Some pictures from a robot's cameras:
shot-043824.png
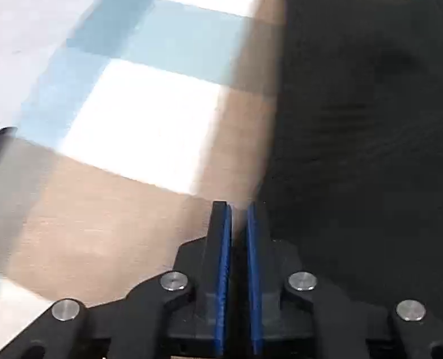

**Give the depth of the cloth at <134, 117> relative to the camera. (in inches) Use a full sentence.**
The cloth at <134, 117> sits 6.7 inches from the camera.

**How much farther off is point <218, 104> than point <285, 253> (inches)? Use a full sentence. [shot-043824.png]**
The depth of point <218, 104> exceeds that of point <285, 253> by 3.2 inches.

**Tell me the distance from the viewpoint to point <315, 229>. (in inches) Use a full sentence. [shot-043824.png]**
From where the picture was taken, point <315, 229> is about 5.8 inches away.

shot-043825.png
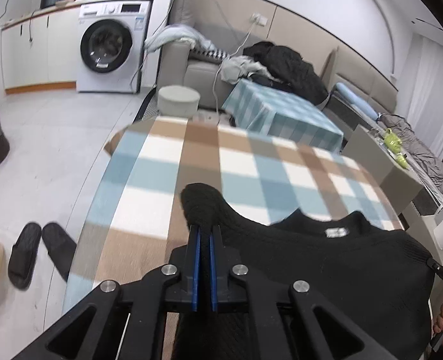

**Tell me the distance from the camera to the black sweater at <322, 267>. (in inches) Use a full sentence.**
From where the picture was taken, the black sweater at <322, 267> is about 8.5 inches away.

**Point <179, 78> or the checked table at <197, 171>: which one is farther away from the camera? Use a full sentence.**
When point <179, 78> and the checked table at <197, 171> are compared by camera distance, the farther is point <179, 78>.

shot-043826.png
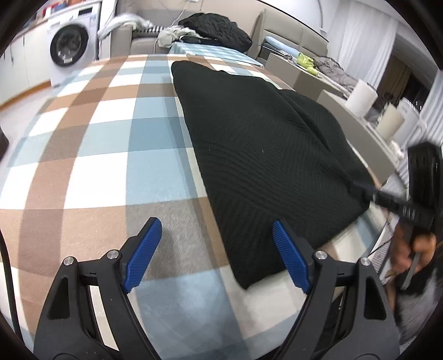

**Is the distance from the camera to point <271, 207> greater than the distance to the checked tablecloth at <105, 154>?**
no

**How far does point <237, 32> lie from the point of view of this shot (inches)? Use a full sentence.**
From where the picture was taken, point <237, 32> is about 56.7 inches away.

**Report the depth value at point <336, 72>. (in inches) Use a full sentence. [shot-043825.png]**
The distance between the lens and point <336, 72> is 89.2 inches.

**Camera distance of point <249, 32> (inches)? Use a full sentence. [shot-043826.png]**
Point <249, 32> appears at a camera distance of 85.2 inches.

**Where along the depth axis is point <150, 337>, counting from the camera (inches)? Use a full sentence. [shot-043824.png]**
From where the picture was taken, point <150, 337> is about 2.7 inches away.

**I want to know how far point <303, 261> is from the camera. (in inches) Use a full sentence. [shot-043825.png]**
Judging by eye, point <303, 261> is 8.4 inches from the camera.

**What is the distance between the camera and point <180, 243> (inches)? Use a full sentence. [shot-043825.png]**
The z-distance from the camera to point <180, 243> is 8.4 inches.

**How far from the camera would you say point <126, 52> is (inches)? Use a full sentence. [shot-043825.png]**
Point <126, 52> has a depth from the camera of 53.8 inches.

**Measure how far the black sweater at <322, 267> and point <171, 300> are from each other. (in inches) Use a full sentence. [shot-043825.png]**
The distance of the black sweater at <322, 267> from point <171, 300> is about 8.9 inches.

